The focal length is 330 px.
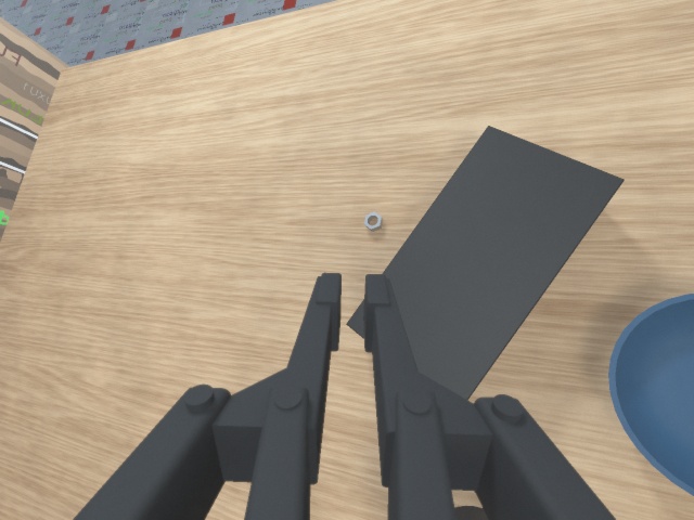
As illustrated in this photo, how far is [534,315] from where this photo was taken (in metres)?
0.210

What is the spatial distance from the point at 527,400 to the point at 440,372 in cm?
6.4

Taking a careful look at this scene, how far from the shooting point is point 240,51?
365mm

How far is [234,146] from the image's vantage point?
33.2 centimetres

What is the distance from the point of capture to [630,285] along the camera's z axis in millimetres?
198

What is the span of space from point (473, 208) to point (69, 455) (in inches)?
16.27

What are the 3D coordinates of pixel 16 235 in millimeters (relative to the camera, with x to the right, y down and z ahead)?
(-424, -31, 419)

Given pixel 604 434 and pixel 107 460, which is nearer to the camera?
pixel 604 434

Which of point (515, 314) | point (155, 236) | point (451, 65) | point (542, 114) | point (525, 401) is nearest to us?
point (515, 314)

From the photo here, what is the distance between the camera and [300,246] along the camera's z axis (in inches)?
10.98

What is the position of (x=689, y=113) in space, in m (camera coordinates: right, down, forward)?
(0.220, -0.094, 0.210)

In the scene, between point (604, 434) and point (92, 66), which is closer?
point (604, 434)

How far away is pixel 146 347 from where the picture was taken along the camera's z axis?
0.307 m

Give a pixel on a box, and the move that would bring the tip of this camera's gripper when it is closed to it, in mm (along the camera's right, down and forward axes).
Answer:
(489, 254), offset (82, -16, 86)

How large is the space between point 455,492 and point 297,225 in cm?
22.2

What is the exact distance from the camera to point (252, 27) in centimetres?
36.8

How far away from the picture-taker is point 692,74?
21.4 cm

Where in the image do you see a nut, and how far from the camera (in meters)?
[370,218], 0.260 meters

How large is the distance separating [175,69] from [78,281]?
0.271 m
